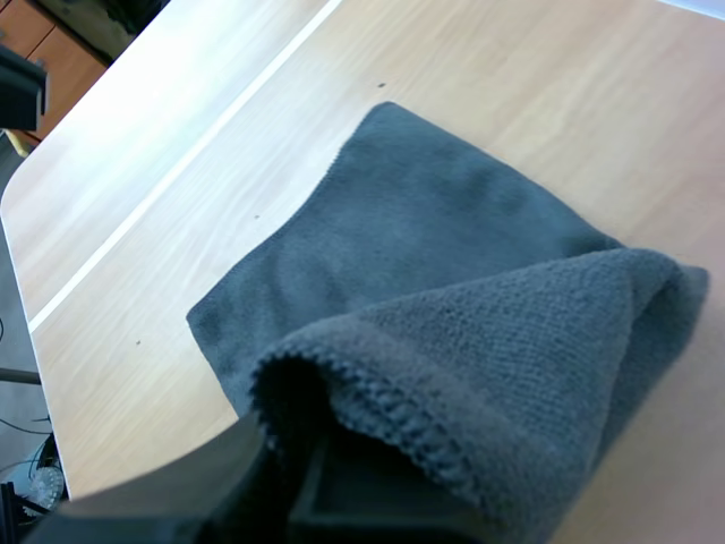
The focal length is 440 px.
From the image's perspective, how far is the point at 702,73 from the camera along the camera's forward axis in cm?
20.2

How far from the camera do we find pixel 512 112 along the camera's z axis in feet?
0.784

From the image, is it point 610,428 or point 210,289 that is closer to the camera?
point 610,428

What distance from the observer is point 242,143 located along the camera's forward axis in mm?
331

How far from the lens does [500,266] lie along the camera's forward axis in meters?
0.206

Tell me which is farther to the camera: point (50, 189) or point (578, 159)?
point (50, 189)

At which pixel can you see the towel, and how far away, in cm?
[397,227], 23.7 cm

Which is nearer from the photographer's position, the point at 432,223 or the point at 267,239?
the point at 432,223

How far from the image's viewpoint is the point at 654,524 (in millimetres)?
156

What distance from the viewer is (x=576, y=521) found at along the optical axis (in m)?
0.166

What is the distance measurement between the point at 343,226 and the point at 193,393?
5.45 inches

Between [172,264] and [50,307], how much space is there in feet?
0.454

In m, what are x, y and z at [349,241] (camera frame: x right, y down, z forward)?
(-0.010, -0.019, 0.246)

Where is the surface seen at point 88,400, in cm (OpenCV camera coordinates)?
(-19.6, 8.8, 30.6)

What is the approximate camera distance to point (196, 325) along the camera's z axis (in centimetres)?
27.0

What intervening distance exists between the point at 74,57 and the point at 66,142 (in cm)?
166.5

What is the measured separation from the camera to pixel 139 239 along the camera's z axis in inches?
13.54

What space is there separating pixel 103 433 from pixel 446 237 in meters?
0.258
